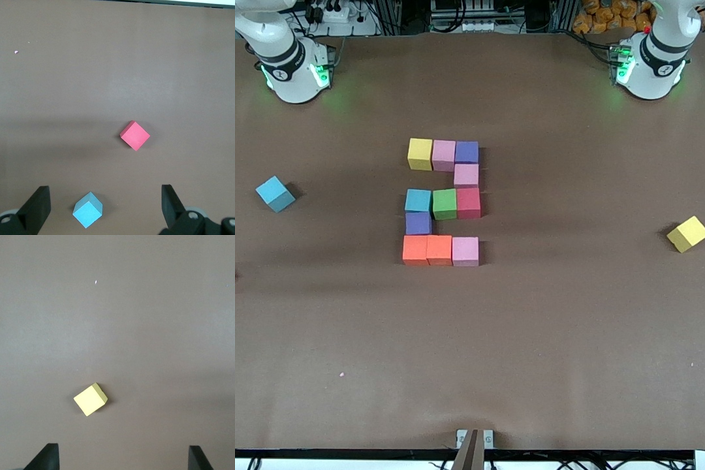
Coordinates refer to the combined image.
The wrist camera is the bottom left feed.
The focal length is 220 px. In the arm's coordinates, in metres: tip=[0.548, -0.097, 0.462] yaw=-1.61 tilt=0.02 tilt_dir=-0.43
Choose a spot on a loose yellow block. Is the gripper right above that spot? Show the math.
Loose yellow block: at (90, 399)
Going straight down, the gripper lands at: (133, 385)
Error right in the picture ≈ -0.108 m
Error up in the picture ≈ -0.026 m
Picture right, in the arm's axes = (cos(yaw), sin(yaw)) = (cos(-1.61), sin(-1.61)) = (-0.039, -0.999)
Picture up, in the arm's axes = (-sin(yaw), cos(yaw)) = (0.999, -0.039)
Move = error right × picture right + error up × picture up = -0.108 × (-0.039, -0.999) + (-0.026) × (0.999, -0.039) = (-0.022, 0.109) m
Target = tip + move = (0.548, -0.097) + (-0.022, 0.109) = (0.526, 0.012) m
Distance to move = √((-0.022)² + 0.109²) = 0.111 m
Lined up (within 0.02 m)? 0.111 ≥ 0.02, so no
